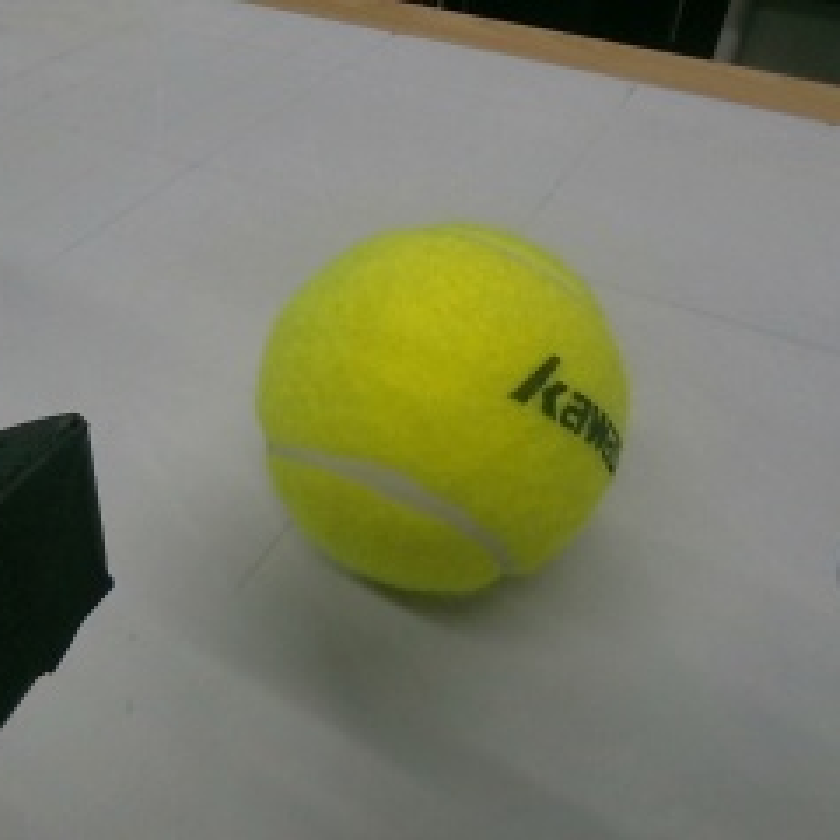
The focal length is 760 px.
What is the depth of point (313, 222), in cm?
24.6
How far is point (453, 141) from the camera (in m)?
0.284
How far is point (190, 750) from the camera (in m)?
0.130
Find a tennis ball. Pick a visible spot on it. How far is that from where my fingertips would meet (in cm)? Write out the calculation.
Where the fingertips would meet: at (468, 464), depth ≈ 11.2 cm
Tennis ball: at (442, 393), depth ≈ 10.9 cm
Forward = object depth − fingertip depth = 10.9 − 11.2 = -0.3 cm
Right of the fingertips ≈ -0.4 cm
Down from the fingertips ≈ -1.0 cm
Total distance = √(forward² + right² + down²) = √((-0.3)² + (-0.4)² + (-1.0)²) = 1.1 cm
